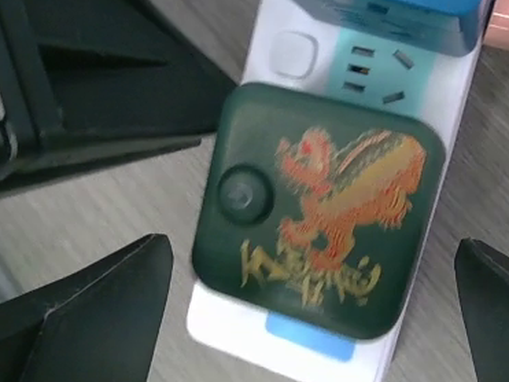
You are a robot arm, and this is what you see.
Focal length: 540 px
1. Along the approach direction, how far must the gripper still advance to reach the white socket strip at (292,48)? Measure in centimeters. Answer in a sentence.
Only counting the approach direction, the white socket strip at (292,48) is forward of the fingertip plane by 7.7 cm.
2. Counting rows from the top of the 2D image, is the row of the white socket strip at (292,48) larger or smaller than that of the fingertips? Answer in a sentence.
The row number is smaller for the white socket strip at (292,48).
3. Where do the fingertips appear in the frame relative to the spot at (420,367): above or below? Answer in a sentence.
The fingertips appear above the spot at (420,367) in the frame.
